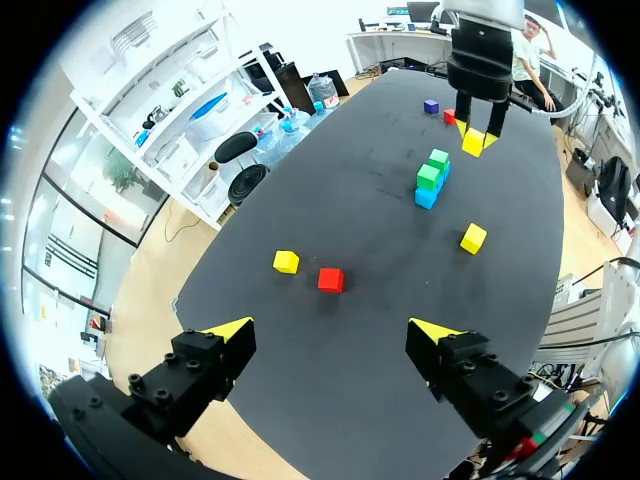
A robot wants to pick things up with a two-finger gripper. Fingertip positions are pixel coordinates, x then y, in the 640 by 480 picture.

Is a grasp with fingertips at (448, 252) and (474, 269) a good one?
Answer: No

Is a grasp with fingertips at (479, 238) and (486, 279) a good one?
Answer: No

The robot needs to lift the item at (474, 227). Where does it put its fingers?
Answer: [[458, 233], [484, 249]]

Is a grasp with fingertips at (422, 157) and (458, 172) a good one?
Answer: Yes

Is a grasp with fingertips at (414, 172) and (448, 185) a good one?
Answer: Yes

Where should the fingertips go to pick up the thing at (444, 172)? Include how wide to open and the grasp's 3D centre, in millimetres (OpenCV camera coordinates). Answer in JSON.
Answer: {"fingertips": [[407, 175], [456, 182]], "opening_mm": 89, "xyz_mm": [178, -115, 324]}

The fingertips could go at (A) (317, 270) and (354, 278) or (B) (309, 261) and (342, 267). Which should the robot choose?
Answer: A

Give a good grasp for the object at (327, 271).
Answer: [[316, 280], [351, 285]]

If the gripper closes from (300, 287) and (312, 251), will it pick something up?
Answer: No

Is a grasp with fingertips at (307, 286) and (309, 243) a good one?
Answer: No

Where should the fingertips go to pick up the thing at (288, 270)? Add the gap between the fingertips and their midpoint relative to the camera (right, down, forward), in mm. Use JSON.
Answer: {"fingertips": [[285, 286], [291, 244]], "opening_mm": 77, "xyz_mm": [-73, 36, 363]}

